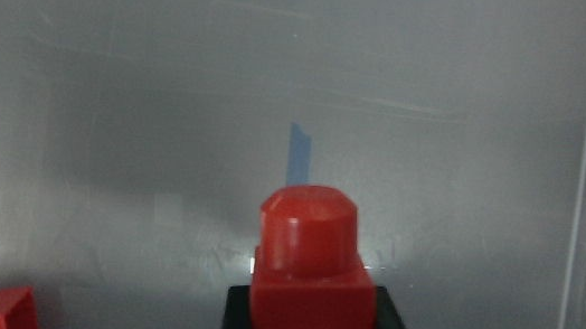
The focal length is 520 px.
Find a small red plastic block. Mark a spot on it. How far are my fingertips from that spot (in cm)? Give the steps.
Where the fingertips would meet: pixel (312, 312), depth ~ 16.0 cm
Small red plastic block: pixel (312, 292), depth ~ 13.1 cm
Ahead = object depth - fingertip depth = 13.1 - 16.0 = -2.9 cm
Right of the fingertips ~ -0.2 cm
Down from the fingertips ~ -1.6 cm
Distance = sqrt(ahead**2 + right**2 + down**2) = sqrt((-2.9)**2 + (-0.2)**2 + (-1.6)**2) = 3.3 cm
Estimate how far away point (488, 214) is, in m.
0.245
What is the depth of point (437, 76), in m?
0.241
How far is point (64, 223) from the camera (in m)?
0.223
